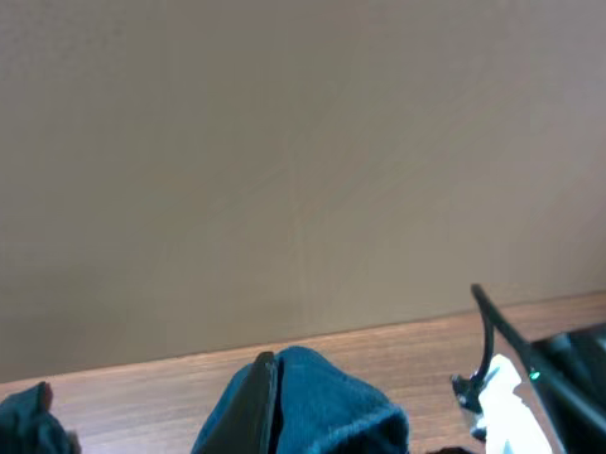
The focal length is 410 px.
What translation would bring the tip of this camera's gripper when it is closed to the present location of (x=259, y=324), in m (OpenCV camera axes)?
(-0.060, 0.109, 0.501)

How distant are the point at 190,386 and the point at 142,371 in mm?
88

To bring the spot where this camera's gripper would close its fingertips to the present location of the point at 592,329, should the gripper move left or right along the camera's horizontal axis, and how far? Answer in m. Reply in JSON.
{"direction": "right", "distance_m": 0.134}

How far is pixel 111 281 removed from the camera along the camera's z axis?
1.680ft

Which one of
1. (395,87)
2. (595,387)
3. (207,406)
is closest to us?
(595,387)

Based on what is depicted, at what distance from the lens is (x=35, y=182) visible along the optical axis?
41.1 centimetres

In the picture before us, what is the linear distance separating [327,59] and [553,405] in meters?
0.30

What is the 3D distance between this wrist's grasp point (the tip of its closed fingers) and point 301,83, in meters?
0.33

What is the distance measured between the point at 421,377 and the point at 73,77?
53.3 cm

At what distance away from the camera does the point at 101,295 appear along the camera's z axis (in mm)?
525

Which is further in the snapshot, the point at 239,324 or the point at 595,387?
the point at 239,324

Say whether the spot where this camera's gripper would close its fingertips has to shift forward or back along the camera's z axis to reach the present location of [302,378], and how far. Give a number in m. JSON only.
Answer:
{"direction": "back", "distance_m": 0.017}

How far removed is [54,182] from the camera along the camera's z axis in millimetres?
413

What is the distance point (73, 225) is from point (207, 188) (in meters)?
0.16

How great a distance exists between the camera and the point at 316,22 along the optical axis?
343mm

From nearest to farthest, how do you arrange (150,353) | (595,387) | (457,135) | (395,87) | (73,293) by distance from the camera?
(595,387), (395,87), (457,135), (73,293), (150,353)

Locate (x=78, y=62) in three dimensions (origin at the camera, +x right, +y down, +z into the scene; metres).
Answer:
(-0.193, -0.142, 0.342)

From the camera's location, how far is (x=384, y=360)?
22.95 inches

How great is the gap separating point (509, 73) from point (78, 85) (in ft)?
1.30

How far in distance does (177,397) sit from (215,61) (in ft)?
1.50

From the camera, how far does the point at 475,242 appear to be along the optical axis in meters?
0.53

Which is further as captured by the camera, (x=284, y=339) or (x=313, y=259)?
(x=284, y=339)

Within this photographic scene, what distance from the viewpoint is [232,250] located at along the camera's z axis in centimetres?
49.9

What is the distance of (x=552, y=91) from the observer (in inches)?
15.98

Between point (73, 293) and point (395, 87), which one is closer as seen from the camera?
point (395, 87)

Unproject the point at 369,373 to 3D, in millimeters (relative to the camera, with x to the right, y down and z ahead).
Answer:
(91, 203, 569)

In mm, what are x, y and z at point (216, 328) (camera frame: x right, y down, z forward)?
(-127, 148, 592)
